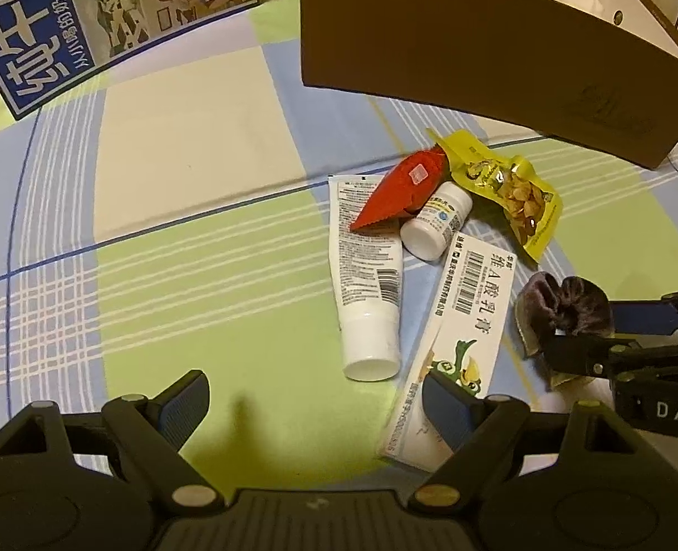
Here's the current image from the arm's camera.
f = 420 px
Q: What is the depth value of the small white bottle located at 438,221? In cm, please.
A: 22.6 cm
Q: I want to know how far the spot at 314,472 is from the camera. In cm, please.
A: 18.4 cm
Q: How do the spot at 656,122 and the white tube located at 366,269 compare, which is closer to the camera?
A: The white tube located at 366,269
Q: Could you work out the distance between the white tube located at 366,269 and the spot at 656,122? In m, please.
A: 0.288 m
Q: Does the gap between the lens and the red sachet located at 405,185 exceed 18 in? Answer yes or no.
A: No
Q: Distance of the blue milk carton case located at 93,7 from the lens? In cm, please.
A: 25.5 cm
